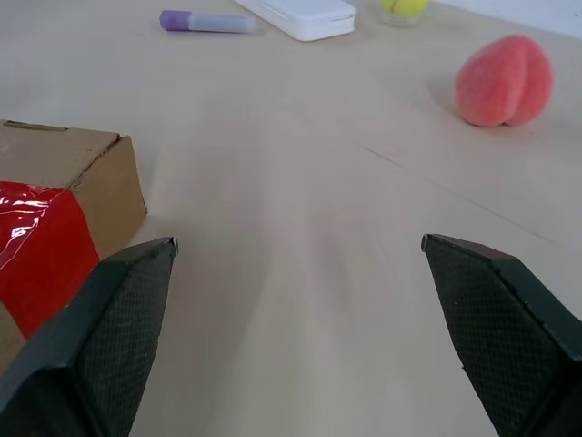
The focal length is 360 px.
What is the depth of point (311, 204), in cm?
22.2
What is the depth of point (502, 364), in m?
0.068
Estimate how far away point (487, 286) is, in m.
0.072
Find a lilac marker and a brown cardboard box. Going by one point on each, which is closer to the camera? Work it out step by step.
Lilac marker: at (173, 20), depth: about 41.3 cm
Brown cardboard box: at (89, 163), depth: about 15.9 cm
Compare the depths: 15.9 < 41.3
Answer: brown cardboard box
